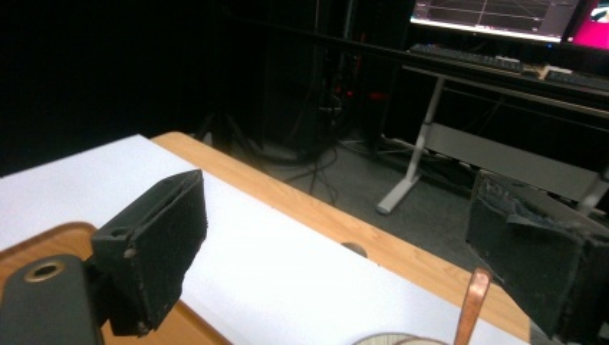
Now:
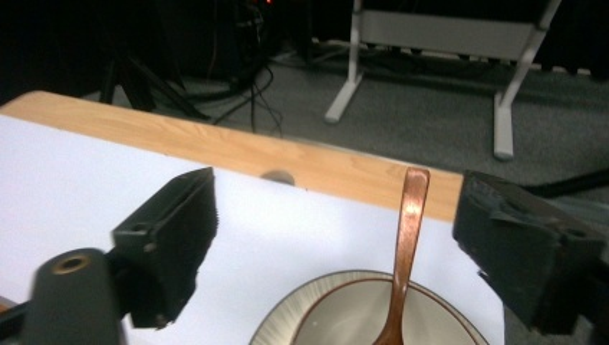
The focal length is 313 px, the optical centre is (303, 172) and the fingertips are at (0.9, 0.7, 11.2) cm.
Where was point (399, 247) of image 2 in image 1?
[462, 321]
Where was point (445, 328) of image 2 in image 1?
out of view
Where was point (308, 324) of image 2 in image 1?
out of view
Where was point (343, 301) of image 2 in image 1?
out of view
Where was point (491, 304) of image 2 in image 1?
out of view
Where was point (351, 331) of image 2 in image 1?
out of view
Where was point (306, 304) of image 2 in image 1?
out of view
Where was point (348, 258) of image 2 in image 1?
[410, 326]
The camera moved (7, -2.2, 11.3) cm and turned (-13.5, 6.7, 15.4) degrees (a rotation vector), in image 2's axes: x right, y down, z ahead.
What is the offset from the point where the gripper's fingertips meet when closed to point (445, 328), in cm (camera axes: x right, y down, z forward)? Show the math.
In image 1: out of view, so can't triangulate
Depth ≈ 19.4 cm
Right of the camera ≈ 8.9 cm
Down from the camera ≈ 9.8 cm
Offset = (right, down, depth) - fingertips = (8.9, 9.8, 19.4) - (0.9, 0.7, 11.2) = (8.0, 9.1, 8.2) cm
Is that point where the fingertips would close? no
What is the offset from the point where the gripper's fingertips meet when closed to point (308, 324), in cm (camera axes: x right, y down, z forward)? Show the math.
In image 1: out of view, so can't triangulate
Depth ≈ 19.5 cm
Right of the camera = (x - centre x) * depth / focal length = (308 - 303) * 19.5 / 313 = 0.3 cm
Down from the camera = (y - centre y) * depth / focal length = (324 - 172) * 19.5 / 313 = 9.5 cm
Offset = (right, down, depth) - fingertips = (0.3, 9.5, 19.5) - (0.9, 0.7, 11.2) = (-0.6, 8.8, 8.3) cm
Is that point where the fingertips would close? no
